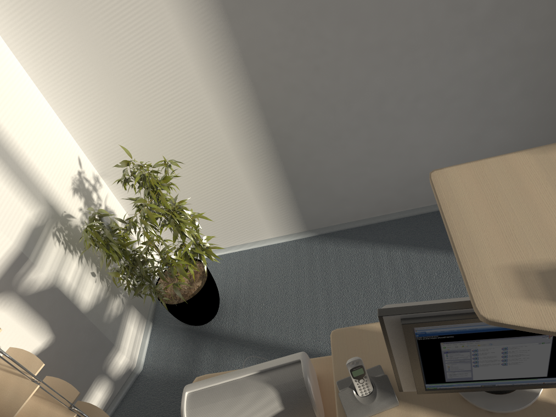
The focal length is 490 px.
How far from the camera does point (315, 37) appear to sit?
7.51ft

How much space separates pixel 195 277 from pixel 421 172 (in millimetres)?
1442

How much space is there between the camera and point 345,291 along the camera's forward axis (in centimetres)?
278

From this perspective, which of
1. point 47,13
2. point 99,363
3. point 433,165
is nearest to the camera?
point 47,13

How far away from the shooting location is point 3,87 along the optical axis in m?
2.24

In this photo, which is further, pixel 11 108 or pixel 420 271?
pixel 420 271

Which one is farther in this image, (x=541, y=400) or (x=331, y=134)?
(x=331, y=134)

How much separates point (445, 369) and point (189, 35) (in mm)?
1824

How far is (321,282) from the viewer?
288 centimetres

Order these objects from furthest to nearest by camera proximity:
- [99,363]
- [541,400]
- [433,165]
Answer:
[433,165] → [99,363] → [541,400]

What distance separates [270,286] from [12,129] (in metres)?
1.62

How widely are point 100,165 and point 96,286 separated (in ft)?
2.30

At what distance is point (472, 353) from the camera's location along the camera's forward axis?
114 cm

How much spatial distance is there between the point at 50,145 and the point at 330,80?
1.46 m

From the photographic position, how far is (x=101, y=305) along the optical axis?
2.61 metres

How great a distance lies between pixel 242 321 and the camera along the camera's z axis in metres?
2.85

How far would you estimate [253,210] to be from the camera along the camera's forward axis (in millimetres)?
3055

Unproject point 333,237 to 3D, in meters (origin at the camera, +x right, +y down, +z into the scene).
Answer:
(0.36, 0.19, 3.10)

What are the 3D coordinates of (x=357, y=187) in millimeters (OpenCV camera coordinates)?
(474, -127, 2920)

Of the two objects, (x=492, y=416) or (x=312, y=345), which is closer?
(x=492, y=416)

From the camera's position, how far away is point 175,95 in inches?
98.6

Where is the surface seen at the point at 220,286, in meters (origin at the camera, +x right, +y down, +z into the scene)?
(-0.36, 0.50, 3.09)

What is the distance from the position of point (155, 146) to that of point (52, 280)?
0.89 metres
